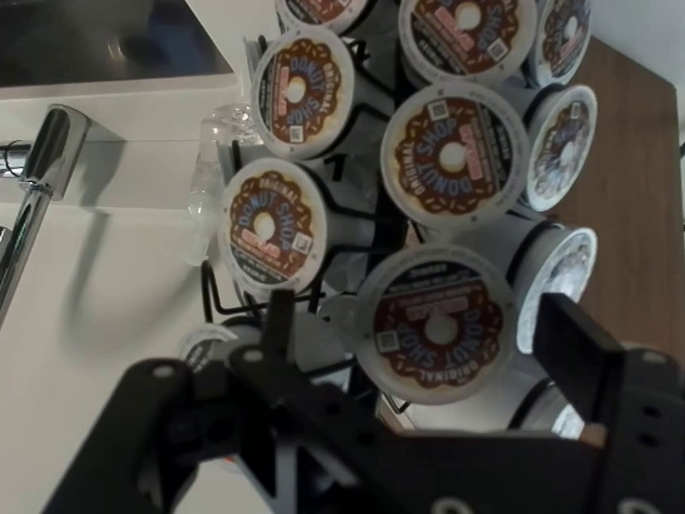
From the camera's point of view, is the spot at pixel (466, 147) or the spot at pixel (680, 447) farther away? -> Of the spot at pixel (680, 447) and the spot at pixel (466, 147), the more remote from the camera is the spot at pixel (466, 147).
Using depth, how far is the spot at pixel (459, 93) from the coffee pod at (441, 329)? Roughly is fine. Write "can't see it" for anything that's not in the picture. -> distance from the spot at pixel (459, 93) to the coffee pod at (441, 329) is roughly 3 inches
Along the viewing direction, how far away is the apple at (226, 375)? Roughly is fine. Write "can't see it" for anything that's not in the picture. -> can't see it
